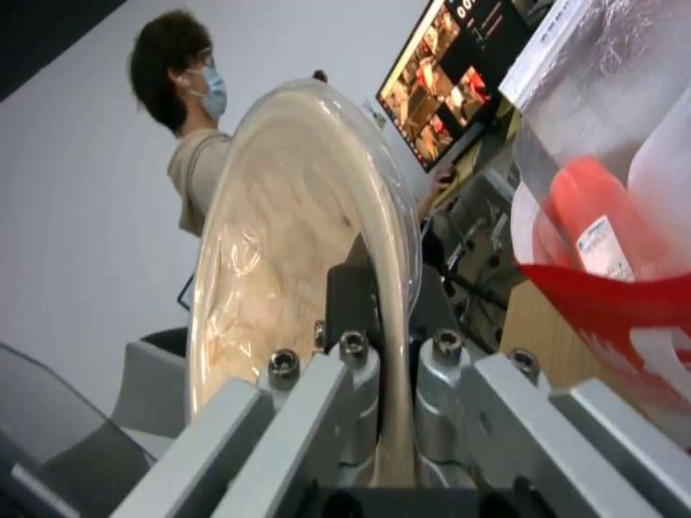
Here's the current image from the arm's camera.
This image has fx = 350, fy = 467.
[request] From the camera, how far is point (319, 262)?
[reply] around 18.2 centimeters
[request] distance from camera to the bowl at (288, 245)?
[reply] around 19.3 centimeters
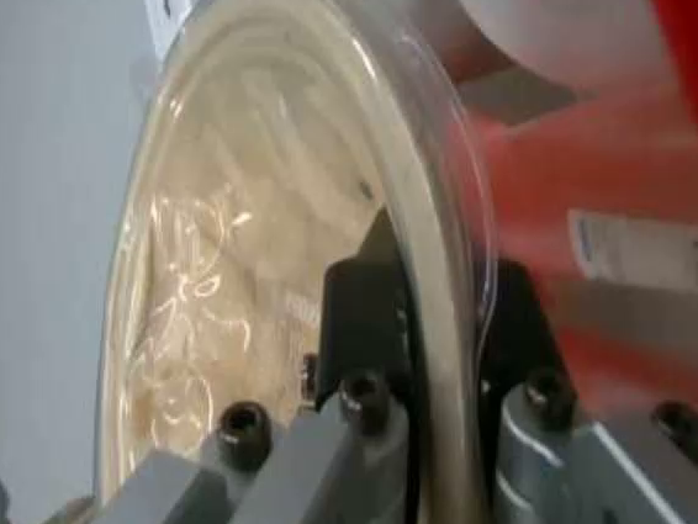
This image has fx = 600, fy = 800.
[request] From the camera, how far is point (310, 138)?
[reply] around 16.5 centimeters
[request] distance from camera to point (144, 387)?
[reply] around 19.9 centimeters
